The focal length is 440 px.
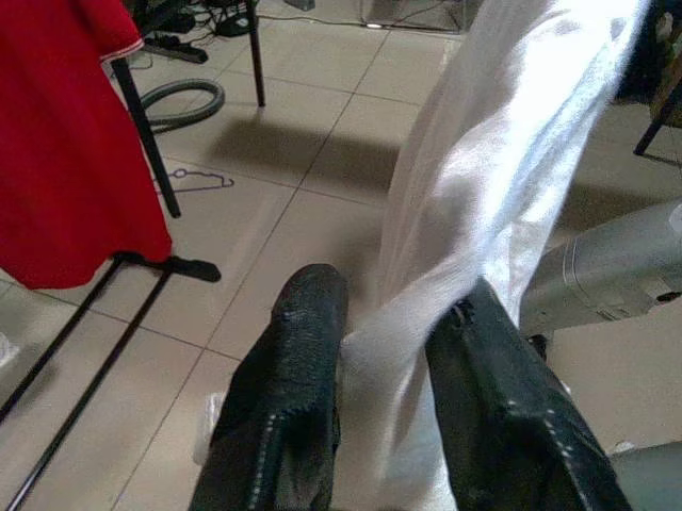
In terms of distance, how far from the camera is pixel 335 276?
0.077 metres

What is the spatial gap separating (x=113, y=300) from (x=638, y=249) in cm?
103.2

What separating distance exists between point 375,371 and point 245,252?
3.494 ft

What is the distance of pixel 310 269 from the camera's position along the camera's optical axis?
0.077m

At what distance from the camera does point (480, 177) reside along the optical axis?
0.072 meters

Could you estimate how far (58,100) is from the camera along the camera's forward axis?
0.679 meters

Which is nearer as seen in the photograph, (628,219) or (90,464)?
(628,219)

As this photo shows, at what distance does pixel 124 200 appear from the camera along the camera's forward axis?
840mm

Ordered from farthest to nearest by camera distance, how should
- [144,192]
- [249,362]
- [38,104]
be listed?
[144,192], [38,104], [249,362]

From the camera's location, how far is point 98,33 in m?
0.661

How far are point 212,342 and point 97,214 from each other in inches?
13.90

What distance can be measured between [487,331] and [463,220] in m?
0.018

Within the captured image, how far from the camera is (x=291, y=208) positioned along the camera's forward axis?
1213 millimetres

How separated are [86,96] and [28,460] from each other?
0.681 meters

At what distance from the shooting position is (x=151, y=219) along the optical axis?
91.2 centimetres

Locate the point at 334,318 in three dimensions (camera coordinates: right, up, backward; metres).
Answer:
(-0.002, -0.010, -0.069)

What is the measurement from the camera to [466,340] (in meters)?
0.065

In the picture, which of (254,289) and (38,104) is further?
(254,289)

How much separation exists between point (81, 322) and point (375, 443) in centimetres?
108.3

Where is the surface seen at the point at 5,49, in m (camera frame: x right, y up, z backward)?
(-0.485, 0.301, -0.613)

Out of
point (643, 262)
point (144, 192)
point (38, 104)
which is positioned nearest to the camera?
point (643, 262)

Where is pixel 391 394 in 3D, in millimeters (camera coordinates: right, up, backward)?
(9, -26, -81)
